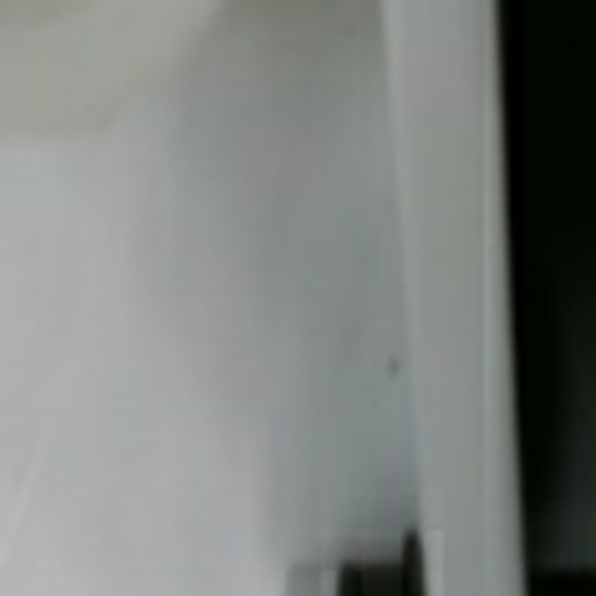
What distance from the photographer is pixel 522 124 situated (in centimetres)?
8.1

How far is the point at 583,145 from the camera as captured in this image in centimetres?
8.1

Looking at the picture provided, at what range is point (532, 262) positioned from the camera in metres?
0.084

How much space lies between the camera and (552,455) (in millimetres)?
89

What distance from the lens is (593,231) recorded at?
8.3 centimetres

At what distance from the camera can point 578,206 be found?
0.270 feet

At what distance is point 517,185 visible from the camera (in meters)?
0.083
